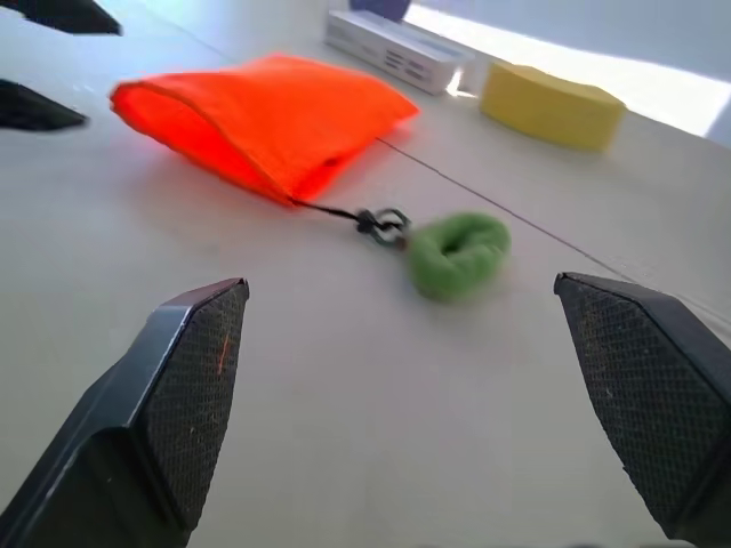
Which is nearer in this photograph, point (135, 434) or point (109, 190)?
point (135, 434)

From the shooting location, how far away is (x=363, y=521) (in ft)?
0.466

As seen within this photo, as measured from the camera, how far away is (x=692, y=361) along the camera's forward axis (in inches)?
2.43

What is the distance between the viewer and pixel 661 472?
6.6 cm

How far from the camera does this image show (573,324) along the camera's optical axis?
0.311ft

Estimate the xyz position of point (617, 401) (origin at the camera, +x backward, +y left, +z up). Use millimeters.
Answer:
(-77, -45, -22)

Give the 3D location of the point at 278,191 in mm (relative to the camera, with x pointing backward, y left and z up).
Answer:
(-274, 49, 50)

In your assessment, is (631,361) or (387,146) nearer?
(631,361)

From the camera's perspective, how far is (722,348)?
0.207ft

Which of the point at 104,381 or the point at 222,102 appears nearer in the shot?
the point at 104,381

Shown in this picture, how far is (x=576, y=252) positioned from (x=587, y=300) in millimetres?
247

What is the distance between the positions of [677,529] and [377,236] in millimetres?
217

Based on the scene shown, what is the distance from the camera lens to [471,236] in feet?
0.858

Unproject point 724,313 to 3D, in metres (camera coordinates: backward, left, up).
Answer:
(-0.287, -0.235, -0.026)

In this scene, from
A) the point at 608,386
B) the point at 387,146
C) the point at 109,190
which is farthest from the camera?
the point at 387,146

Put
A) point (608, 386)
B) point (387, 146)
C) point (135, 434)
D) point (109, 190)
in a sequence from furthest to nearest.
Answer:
point (387, 146) → point (109, 190) → point (608, 386) → point (135, 434)

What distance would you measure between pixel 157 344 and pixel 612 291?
0.254ft

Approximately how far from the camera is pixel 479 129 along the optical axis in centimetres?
47.4

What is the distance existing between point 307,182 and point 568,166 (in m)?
0.279

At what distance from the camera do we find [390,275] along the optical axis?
25.1 cm

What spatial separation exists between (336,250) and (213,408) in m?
0.188

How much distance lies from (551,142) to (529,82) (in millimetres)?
71

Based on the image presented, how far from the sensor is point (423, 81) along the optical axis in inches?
20.37
